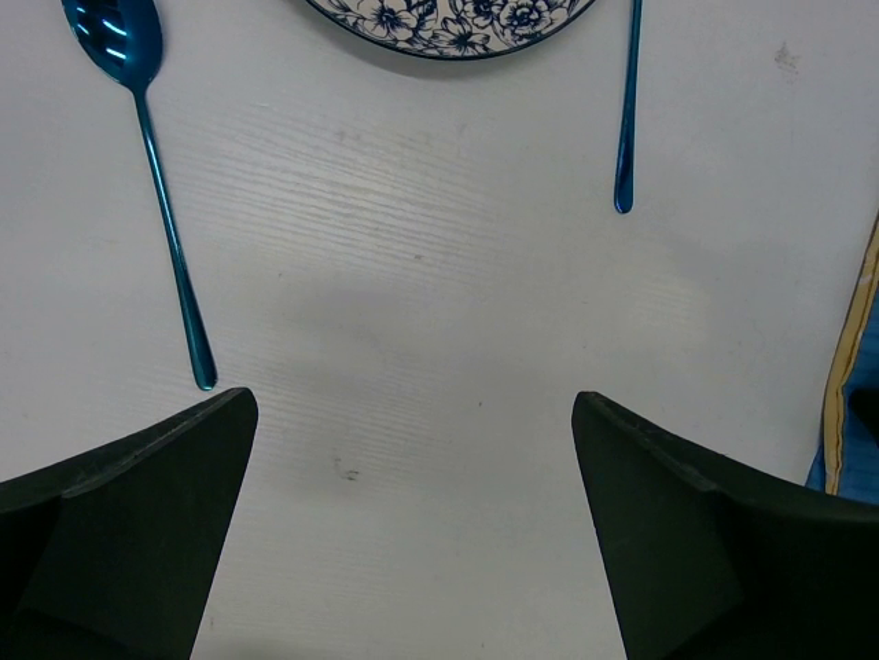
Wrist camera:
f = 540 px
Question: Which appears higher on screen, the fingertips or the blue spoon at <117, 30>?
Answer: The blue spoon at <117, 30>.

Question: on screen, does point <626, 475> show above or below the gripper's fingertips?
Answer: Below.

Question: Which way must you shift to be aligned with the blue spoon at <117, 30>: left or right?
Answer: Left.

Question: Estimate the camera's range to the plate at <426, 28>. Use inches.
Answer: Roughly 10.5 inches.

